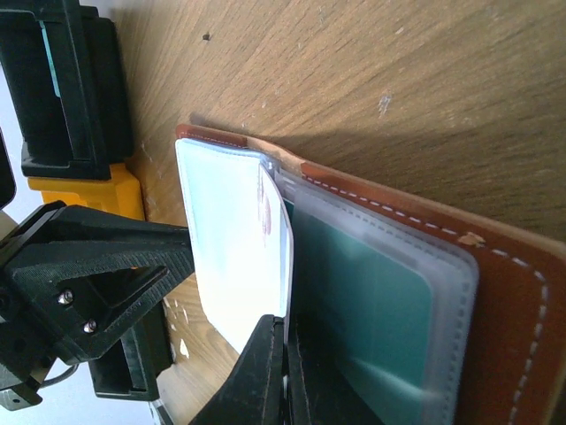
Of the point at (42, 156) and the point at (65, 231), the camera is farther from the point at (42, 156).
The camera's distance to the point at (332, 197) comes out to 8.4 centimeters.
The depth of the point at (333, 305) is 8.9 centimeters.
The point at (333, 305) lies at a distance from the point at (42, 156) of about 28.5 centimeters.
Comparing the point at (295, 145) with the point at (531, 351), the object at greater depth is the point at (295, 145).
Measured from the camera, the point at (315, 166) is 9.1 centimeters away.
